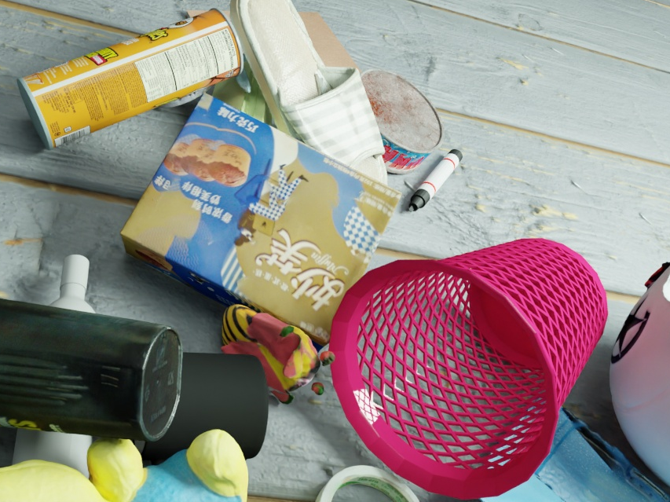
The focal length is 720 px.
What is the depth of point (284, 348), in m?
0.574
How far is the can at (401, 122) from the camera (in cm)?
87.6
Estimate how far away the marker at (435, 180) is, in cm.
86.3
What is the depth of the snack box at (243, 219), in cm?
65.5
